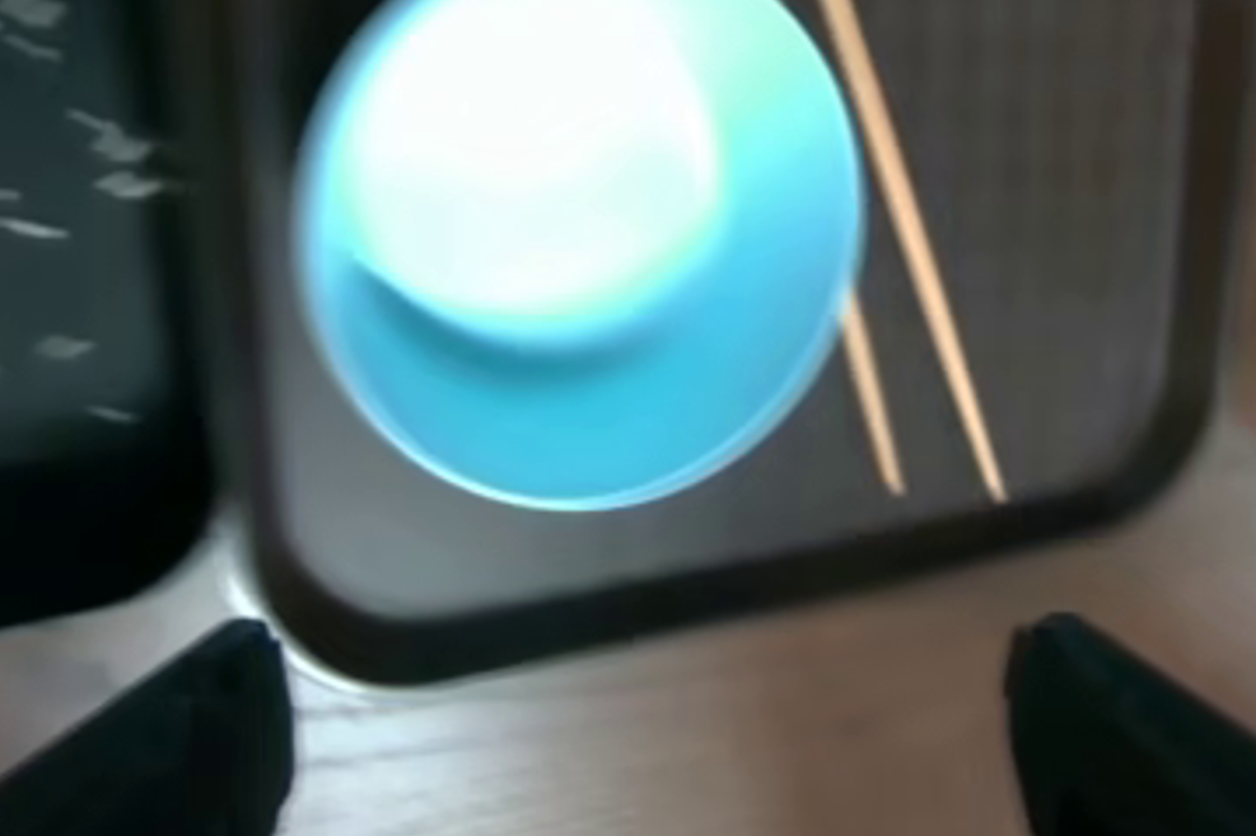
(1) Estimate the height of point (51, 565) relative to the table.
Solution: about 0.7 inches
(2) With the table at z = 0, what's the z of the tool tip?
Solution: about 7.2 inches
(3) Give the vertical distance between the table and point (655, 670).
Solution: about 0.0 inches
